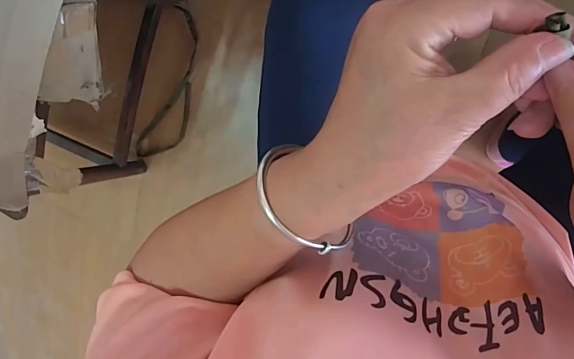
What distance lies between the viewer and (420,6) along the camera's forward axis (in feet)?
0.46

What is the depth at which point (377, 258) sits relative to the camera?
0.26m

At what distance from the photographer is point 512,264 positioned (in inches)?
9.54

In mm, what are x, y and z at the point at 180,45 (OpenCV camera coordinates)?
(-232, -290, 858)

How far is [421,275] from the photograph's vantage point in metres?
0.26

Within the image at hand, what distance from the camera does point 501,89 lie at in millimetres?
136

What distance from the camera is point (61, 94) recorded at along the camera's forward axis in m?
0.44

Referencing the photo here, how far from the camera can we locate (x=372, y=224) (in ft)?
0.95

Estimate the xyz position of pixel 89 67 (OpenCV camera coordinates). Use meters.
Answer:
(-0.223, -0.128, 0.427)

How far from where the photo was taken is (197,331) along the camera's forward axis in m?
0.24

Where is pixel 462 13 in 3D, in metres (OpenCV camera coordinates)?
(0.063, -0.061, 0.135)

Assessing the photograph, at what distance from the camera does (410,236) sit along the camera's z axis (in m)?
0.29
